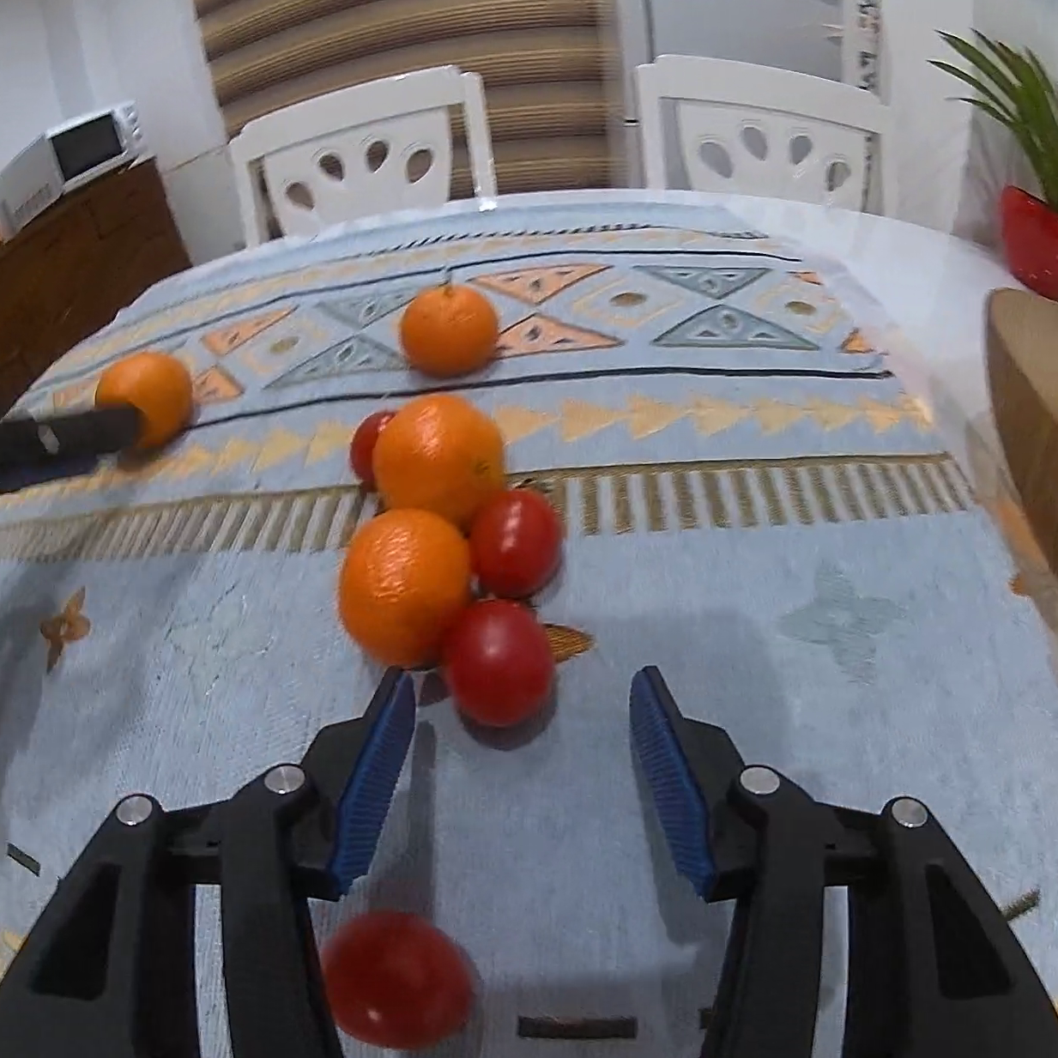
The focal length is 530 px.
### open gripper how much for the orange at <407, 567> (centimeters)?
3.2 centimeters

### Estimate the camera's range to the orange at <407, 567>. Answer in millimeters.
125 millimeters

